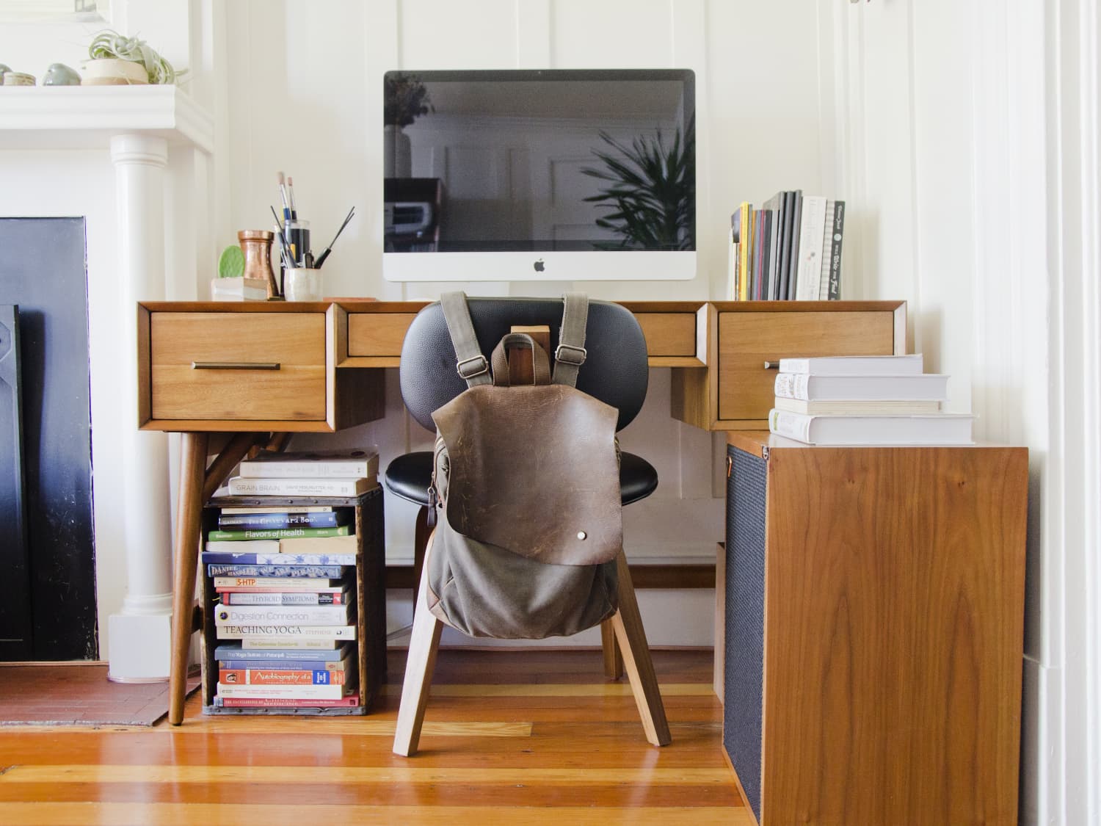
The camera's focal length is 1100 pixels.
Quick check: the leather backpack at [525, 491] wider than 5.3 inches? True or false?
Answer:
True
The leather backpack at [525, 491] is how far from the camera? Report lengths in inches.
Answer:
69.0 inches
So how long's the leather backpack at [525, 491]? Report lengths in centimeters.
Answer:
48.0 centimeters
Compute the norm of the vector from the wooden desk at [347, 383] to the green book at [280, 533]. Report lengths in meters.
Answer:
0.313 meters
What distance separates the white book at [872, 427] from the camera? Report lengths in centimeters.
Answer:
167.4 centimeters
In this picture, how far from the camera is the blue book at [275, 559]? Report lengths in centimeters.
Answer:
209.2 centimeters
